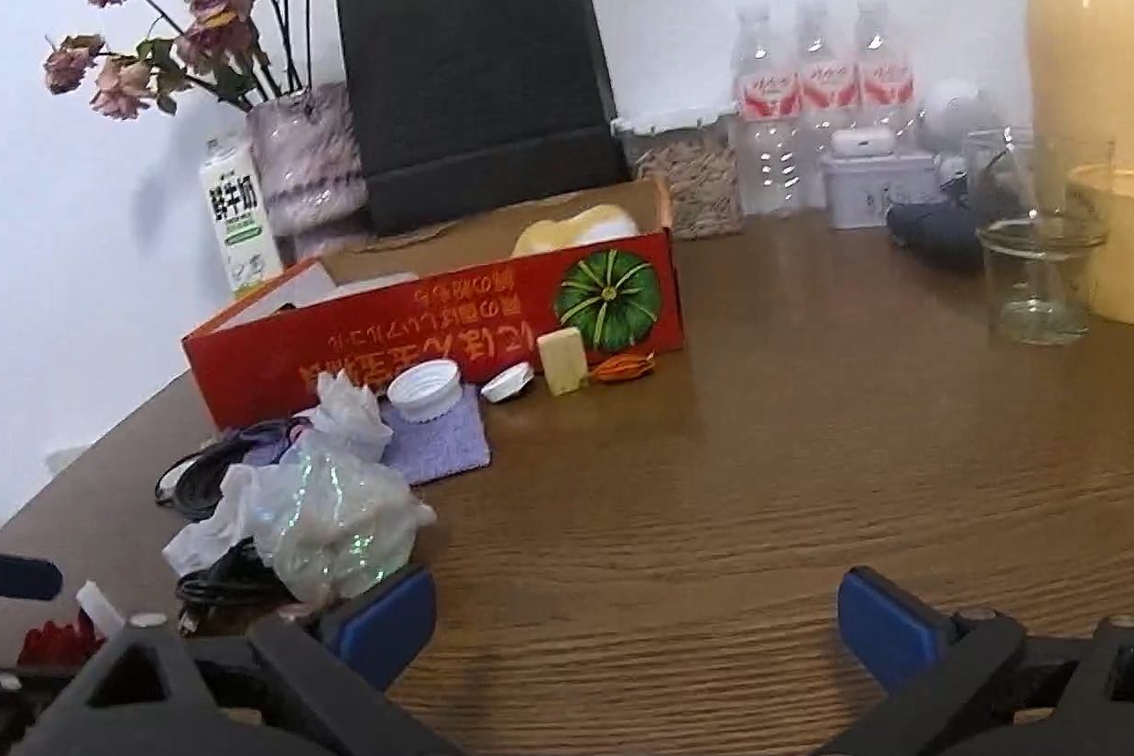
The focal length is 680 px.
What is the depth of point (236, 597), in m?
0.224
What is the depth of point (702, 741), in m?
0.157
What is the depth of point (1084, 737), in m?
0.054
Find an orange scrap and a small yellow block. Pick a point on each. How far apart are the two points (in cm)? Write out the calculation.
Orange scrap: pixel (625, 367), depth ≈ 35.5 cm
Small yellow block: pixel (562, 362), depth ≈ 35.5 cm
Offset in the image plane ≈ 3.3 cm
Depth offset = 35.5 − 35.5 = 0.0 cm
Straight-line distance = √(offset in the image plane² + depth offset²) = √(3.3² + 0.0²) = 3.3 cm
